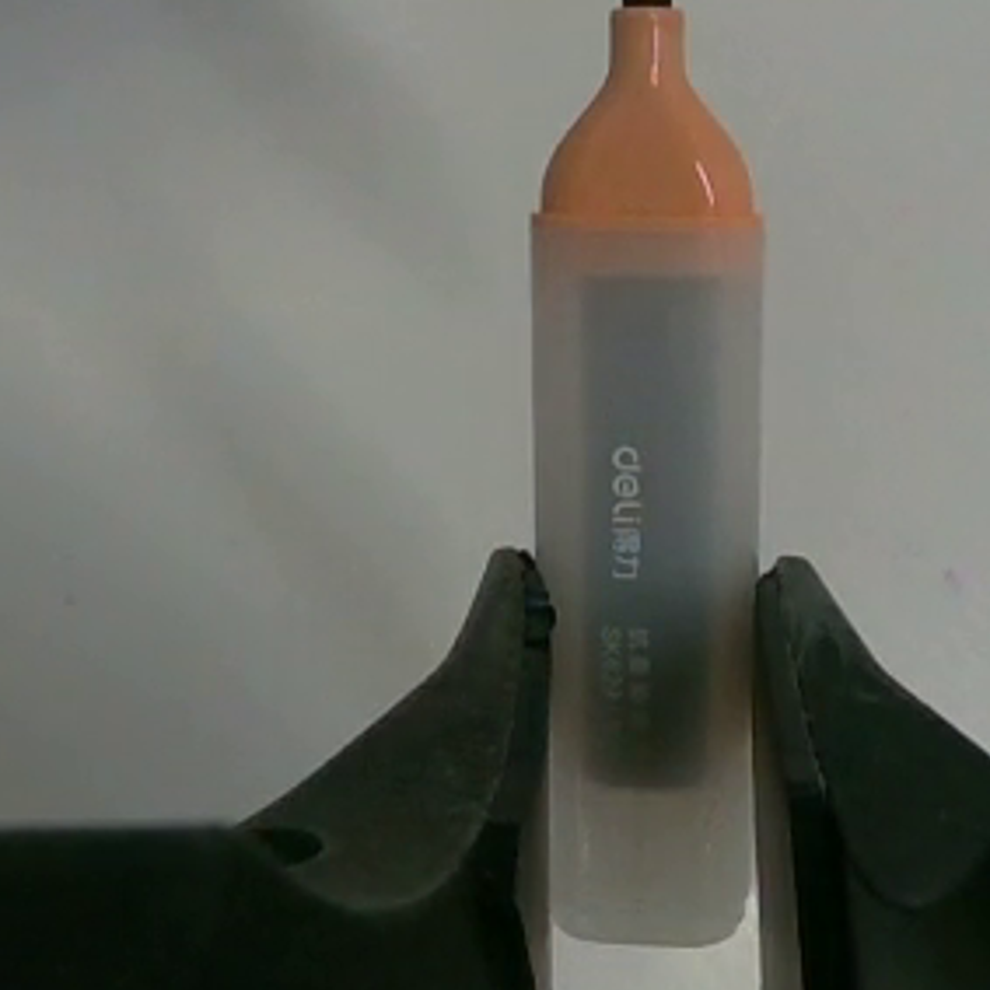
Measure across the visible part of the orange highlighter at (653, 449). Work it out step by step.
True span ≈ 2.1 cm
Edges: (536, 449), (757, 449)
Span in the image = 757 − 536 = 221 px
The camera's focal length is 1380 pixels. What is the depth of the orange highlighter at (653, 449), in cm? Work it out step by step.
Distance = focal length × true span / span in the image = 1380 × 2.1 / 221 = 13.1 cm
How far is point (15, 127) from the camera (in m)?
0.379
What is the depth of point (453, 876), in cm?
7.2
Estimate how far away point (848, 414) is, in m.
0.381
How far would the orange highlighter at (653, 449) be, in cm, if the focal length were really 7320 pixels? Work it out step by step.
Distance = focal length × true span / span in the image = 7320 × 2.1 / 221 = 69.6 cm
